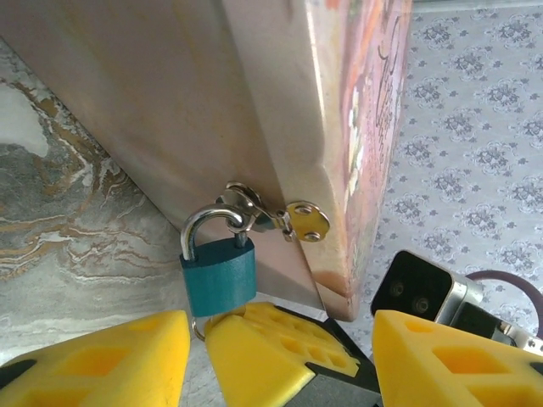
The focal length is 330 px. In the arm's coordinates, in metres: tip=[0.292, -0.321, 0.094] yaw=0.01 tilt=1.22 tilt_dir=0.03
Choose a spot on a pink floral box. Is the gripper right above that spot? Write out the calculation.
Pink floral box: pixel (212, 102)
Going straight down, the gripper lands at: (75, 269)
Offset right in the picture ≈ 0.011 m
Offset up in the picture ≈ 0.059 m
Picture right, in the arm's axes = (cos(yaw), sin(yaw)) = (cos(0.01), sin(0.01)) = (1.000, 0.010)
Picture up, in the arm's axes = (-sin(yaw), cos(yaw)) = (-0.010, 1.000)
Move = offset right · picture right + offset up · picture up = 0.011 · (1.000, 0.010) + 0.059 · (-0.010, 1.000) = (0.010, 0.059) m
Target = tip + move = (0.292, -0.321) + (0.010, 0.059) = (0.302, -0.262) m
Distance to move = √(0.010² + 0.059²) = 0.060 m
Lined up (within 0.02 m)? 0.060 ≥ 0.02, so no
